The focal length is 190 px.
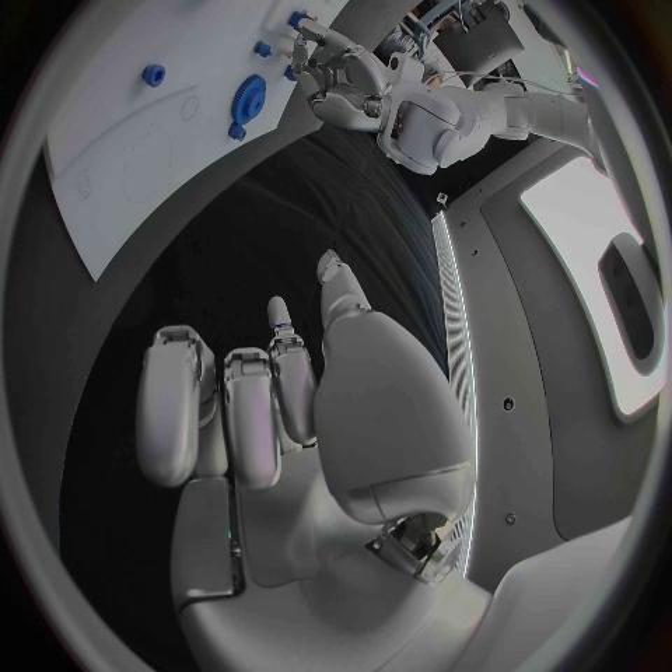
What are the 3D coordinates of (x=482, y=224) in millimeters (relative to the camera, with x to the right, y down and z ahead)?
(1689, -993, 1560)

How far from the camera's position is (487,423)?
864mm

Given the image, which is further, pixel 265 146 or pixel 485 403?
pixel 485 403

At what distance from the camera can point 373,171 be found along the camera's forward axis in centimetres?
149.8

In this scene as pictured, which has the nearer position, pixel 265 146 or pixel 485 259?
pixel 265 146

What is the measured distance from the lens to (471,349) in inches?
46.04

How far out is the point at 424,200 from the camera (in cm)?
239.9

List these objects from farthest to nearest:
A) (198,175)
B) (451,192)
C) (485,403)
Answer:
(451,192)
(485,403)
(198,175)

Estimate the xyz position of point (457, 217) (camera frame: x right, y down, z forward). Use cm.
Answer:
(167.9, -125.8, 198.8)

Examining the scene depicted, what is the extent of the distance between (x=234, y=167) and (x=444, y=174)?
118.90 inches

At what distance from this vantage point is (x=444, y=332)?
1.395 meters

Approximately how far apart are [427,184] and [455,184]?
437 millimetres

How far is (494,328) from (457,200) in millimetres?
1997

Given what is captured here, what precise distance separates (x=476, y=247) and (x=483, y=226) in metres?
0.295

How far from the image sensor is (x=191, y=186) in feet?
0.659

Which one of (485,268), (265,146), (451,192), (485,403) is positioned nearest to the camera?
(265,146)

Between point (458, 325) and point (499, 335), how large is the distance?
36.0 centimetres

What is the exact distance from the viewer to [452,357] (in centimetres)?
125.8

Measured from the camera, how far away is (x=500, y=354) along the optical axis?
3.163ft

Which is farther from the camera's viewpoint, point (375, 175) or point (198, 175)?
point (375, 175)

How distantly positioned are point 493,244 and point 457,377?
46.44 inches

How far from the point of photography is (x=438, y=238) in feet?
6.934

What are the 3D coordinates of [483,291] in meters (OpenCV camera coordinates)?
(1.292, -0.298, 1.267)
